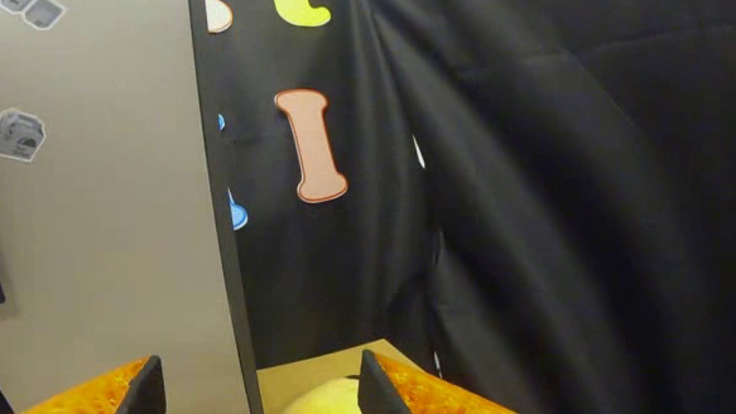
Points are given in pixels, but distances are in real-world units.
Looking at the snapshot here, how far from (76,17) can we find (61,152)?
13.0 centimetres

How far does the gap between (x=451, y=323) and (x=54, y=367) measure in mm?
941

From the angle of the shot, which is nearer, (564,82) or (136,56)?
(136,56)

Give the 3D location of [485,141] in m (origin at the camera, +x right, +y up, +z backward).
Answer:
(0.280, 0.165, -0.904)

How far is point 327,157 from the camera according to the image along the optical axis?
946 millimetres

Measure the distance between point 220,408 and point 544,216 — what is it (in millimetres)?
723

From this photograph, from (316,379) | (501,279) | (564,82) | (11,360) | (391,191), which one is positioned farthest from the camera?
(391,191)

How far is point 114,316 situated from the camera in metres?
0.285

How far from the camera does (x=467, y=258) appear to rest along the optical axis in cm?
100.4

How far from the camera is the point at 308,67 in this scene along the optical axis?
949mm

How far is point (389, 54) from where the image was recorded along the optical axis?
1059 mm

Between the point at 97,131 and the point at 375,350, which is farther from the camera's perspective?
the point at 375,350

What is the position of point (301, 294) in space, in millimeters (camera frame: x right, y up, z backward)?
(-148, -232, -906)

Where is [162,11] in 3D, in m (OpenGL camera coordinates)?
(-0.167, 0.194, -0.275)

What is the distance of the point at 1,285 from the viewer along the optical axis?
0.706ft

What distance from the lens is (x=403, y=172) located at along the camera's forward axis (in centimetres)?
105.3

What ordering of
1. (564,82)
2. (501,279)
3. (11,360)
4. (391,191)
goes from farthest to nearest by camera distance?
(391,191) → (501,279) → (564,82) → (11,360)

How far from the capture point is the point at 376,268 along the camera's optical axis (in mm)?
1031

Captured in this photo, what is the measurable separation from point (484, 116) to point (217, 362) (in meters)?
0.783

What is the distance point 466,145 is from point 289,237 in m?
0.477

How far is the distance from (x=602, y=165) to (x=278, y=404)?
79.8cm

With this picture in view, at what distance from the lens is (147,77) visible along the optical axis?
0.909 ft

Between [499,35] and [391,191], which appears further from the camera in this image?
[391,191]
